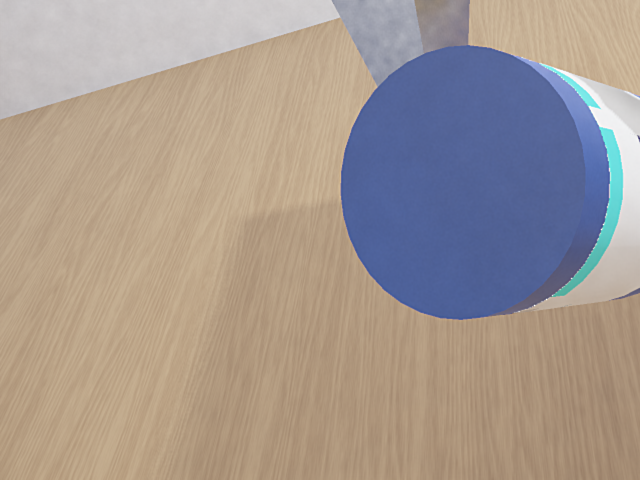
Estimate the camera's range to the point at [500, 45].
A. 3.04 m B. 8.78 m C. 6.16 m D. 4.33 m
A. 3.04 m
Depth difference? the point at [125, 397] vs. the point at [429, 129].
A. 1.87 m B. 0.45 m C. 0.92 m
A. 1.87 m
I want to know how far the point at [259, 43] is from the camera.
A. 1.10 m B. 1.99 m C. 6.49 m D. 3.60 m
D. 3.60 m
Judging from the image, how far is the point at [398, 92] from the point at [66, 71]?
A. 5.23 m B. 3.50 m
B. 3.50 m
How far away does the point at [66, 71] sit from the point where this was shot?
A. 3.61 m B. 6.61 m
A. 3.61 m
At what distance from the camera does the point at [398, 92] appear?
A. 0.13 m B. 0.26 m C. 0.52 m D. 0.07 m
B. 0.26 m
